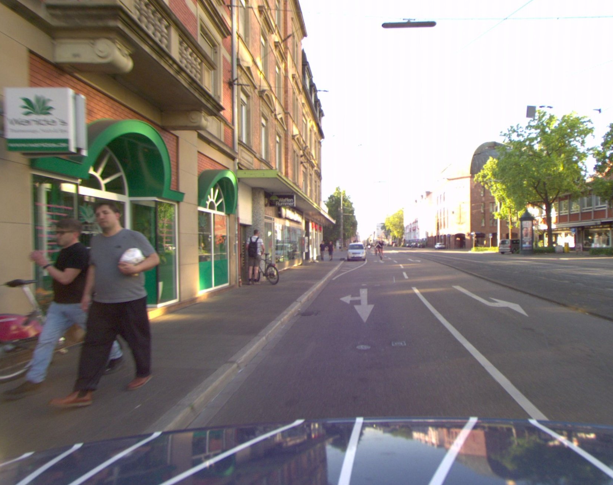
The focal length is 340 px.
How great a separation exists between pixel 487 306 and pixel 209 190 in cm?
776

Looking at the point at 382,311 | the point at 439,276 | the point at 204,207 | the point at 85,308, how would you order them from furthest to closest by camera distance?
1. the point at 439,276
2. the point at 204,207
3. the point at 382,311
4. the point at 85,308

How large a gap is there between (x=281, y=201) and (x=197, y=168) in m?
5.69

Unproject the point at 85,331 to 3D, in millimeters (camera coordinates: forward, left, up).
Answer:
(3512, 2016, -839)

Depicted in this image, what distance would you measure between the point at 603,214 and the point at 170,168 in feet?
153

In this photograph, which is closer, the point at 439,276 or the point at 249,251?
the point at 249,251

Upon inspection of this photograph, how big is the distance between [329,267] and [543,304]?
1549cm

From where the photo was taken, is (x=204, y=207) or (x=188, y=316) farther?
(x=204, y=207)

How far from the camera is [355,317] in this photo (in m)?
7.78

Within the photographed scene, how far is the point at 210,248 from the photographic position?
37.0ft

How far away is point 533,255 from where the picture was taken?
1407 inches

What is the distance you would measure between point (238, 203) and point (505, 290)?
948 cm

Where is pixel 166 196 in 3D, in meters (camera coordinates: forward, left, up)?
(7.52, 2.79, 0.94)

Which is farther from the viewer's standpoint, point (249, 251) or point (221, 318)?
point (249, 251)

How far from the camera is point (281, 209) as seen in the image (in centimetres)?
1669

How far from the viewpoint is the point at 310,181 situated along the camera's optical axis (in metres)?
27.7

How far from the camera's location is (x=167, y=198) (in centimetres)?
776

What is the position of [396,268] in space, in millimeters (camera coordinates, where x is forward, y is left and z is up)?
(21200, -5971, -1687)

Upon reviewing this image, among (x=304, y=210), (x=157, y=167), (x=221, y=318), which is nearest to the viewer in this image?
(x=157, y=167)

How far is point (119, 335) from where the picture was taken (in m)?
3.54

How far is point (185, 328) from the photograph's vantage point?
680 cm

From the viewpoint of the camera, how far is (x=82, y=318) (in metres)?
3.53

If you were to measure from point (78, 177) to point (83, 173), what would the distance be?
88 millimetres
